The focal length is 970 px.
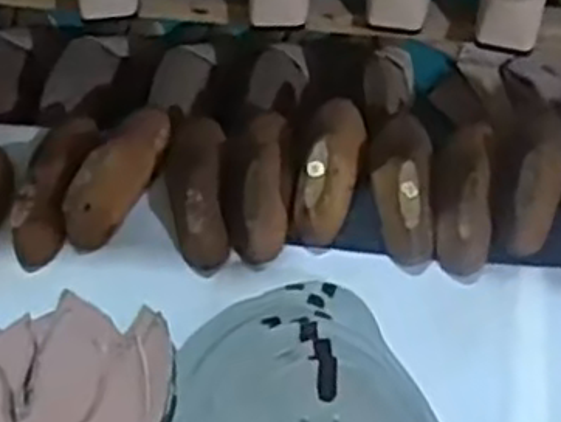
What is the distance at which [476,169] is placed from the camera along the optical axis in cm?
73.1

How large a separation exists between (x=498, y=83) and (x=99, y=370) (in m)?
0.521

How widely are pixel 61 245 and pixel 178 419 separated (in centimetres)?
20.5

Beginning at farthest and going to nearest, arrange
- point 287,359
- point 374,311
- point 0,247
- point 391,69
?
point 391,69 > point 0,247 > point 374,311 > point 287,359

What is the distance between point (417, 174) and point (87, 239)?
0.264 metres

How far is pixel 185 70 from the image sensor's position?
0.940m

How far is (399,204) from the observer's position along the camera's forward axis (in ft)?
2.370

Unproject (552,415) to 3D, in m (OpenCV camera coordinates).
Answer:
(0.189, 0.142, 0.676)

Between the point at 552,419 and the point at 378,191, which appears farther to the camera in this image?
the point at 378,191

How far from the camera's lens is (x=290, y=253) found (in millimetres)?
762

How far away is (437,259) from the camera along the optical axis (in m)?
0.748

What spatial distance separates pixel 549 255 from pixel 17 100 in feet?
1.732

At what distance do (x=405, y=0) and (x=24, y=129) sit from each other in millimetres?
381

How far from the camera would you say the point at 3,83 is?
3.140 feet

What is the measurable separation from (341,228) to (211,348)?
15.7cm

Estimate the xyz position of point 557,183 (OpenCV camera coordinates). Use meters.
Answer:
(0.215, -0.021, 0.744)

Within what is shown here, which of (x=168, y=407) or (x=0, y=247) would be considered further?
(x=0, y=247)

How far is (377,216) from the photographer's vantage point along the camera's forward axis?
769 mm

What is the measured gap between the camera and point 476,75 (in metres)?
1.003

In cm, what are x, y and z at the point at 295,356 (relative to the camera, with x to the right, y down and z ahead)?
(1.0, 9.4, 63.2)

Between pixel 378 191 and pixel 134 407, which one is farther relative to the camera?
pixel 378 191

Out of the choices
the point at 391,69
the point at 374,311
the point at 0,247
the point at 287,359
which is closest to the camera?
the point at 287,359

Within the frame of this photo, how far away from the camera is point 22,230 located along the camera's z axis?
75.9 cm
